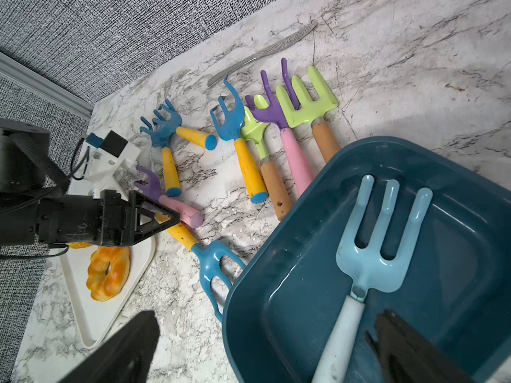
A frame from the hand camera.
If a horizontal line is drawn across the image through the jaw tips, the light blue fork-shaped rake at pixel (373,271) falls above it.
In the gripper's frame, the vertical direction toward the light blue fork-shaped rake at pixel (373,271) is down.
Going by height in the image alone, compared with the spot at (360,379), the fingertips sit higher.
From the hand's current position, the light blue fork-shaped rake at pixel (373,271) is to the right.
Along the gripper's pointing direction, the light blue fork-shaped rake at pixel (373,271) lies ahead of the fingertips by 11 centimetres.
